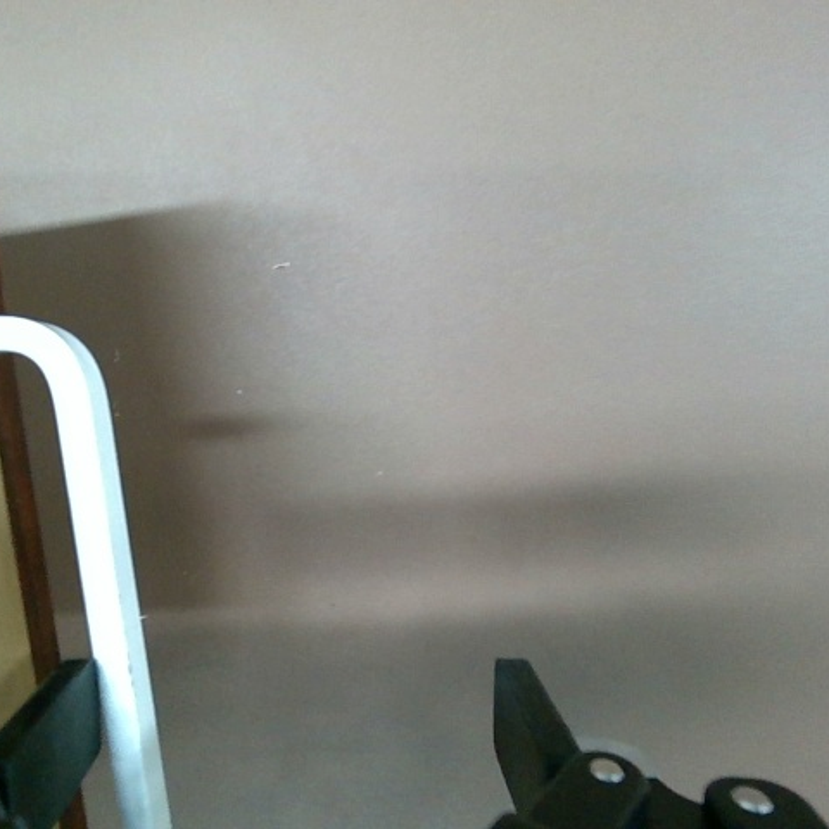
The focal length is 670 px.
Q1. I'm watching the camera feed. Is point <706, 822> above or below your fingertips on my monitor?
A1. Below

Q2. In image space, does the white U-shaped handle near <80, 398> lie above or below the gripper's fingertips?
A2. Above

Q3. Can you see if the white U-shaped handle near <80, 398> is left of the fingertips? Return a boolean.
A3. True

